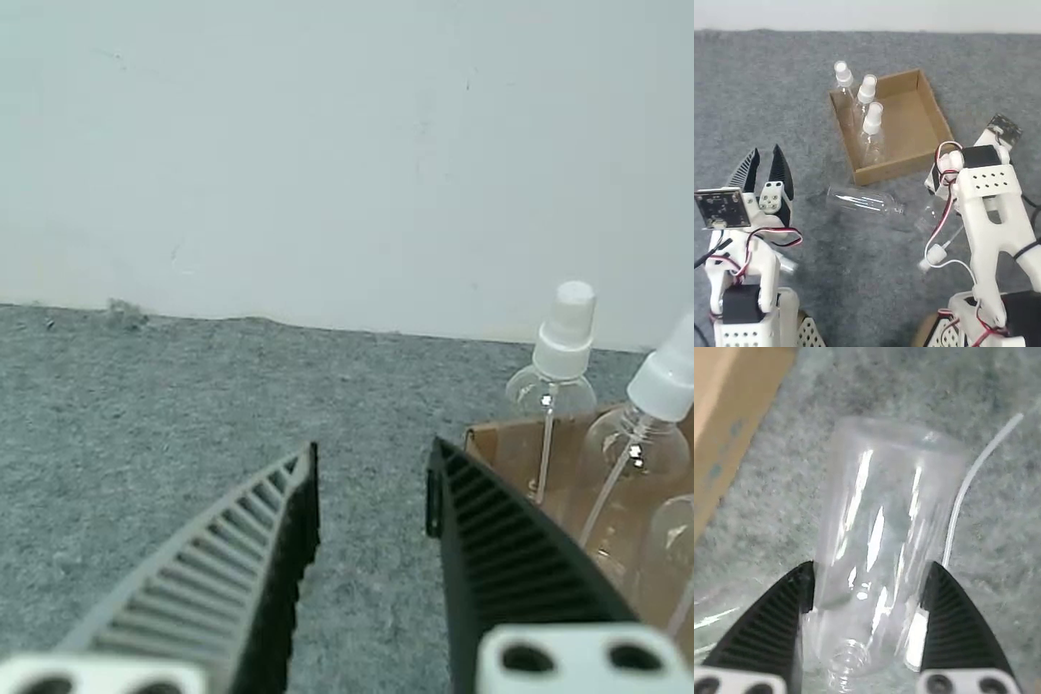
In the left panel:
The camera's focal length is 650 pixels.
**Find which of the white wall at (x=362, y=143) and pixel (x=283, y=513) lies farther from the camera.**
The white wall at (x=362, y=143)

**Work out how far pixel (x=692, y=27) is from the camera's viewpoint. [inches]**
18.5 in

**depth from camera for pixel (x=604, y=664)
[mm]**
69 mm

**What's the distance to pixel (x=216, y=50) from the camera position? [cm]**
52.6 cm

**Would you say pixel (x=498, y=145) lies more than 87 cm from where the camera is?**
Nope

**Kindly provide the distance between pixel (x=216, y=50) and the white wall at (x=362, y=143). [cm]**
13.4 cm

